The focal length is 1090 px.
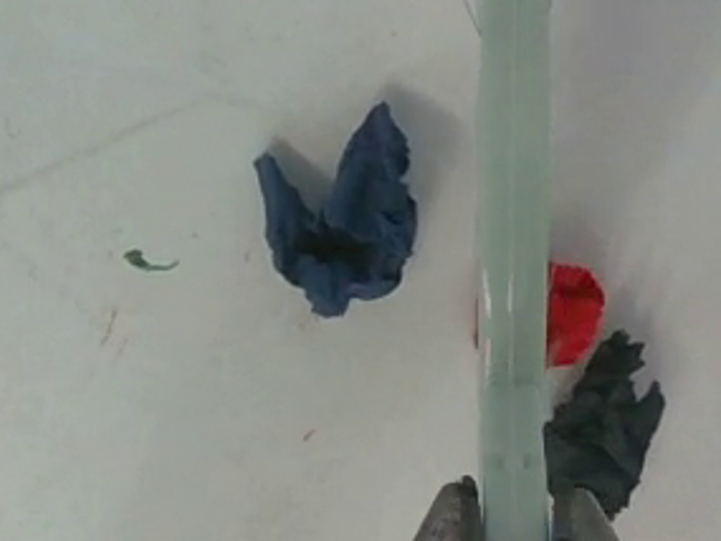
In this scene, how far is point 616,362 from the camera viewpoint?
29.7cm

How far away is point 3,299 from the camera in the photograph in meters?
0.28

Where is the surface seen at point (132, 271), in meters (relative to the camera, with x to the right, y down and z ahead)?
(-0.055, 0.001, 0.284)

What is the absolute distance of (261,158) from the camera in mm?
280

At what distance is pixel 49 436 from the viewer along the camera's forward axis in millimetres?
289

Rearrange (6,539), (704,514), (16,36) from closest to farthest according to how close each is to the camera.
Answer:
(16,36), (6,539), (704,514)

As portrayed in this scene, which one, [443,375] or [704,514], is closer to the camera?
[443,375]

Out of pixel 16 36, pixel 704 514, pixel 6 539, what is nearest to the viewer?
pixel 16 36

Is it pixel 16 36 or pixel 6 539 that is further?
pixel 6 539

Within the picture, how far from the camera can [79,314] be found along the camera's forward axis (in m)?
0.28

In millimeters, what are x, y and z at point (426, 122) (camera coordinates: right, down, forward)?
(18, -38, 288)

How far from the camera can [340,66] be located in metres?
0.28

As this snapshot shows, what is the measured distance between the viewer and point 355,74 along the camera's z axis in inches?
11.15

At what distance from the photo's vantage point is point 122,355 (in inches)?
11.34

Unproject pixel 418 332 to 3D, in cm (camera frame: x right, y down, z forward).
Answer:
(1.7, 1.7, 30.1)

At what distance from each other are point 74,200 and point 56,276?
0.063 feet

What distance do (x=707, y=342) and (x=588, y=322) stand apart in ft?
0.17

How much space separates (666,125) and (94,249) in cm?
15.5

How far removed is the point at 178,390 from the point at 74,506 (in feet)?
0.13

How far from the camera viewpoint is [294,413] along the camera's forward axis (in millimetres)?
299

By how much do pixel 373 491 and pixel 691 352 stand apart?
10.4 centimetres

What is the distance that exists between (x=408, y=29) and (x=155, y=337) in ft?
0.33

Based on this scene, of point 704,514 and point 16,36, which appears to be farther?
point 704,514
